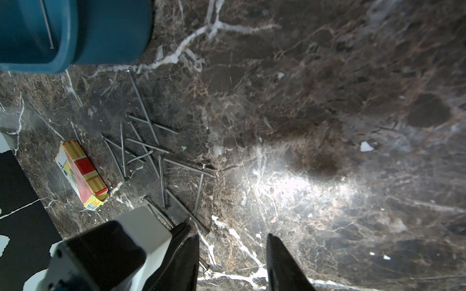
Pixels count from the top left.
Q: With 20 centimetres more along my pointing direction, would I still be short of the nails at x=146, y=145? Yes or no?
A: no
Q: How should I move — left/right, up/down — so the gripper aims at the nails at x=146, y=145 in cm?
A: 9.9 centimetres to the left / 0.8 centimetres up
Q: How far to the left or right of where the gripper is pointing is the red-and-yellow carton at x=80, y=173 in cm?
A: 23.7 centimetres to the left
Q: How far away along the pointing direction is the red-and-yellow carton at x=80, y=173 from the gripper fingertips in cm?
A: about 14.8 centimetres
